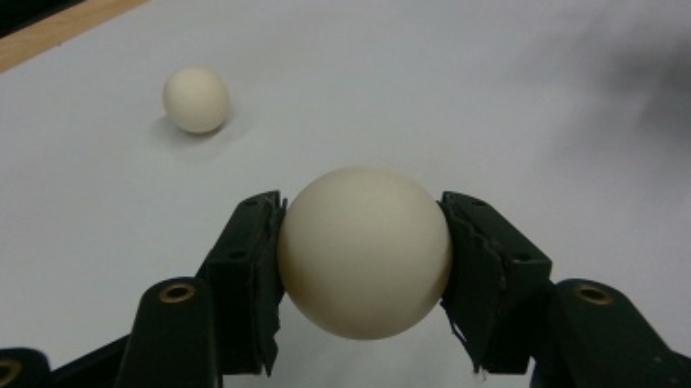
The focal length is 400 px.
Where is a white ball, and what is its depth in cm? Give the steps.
Pixel: (195, 99)
Opposite edges: (195, 67), (195, 132)
Apparent size = 132 - 67 = 65 px
Actual size ~ 3.8 cm
Depth = focal length * actual size / apparent size = 400 * 3.8 / 65 = 23.4 cm
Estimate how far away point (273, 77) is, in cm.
29.3
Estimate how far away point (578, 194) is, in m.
0.223
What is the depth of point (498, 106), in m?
0.268
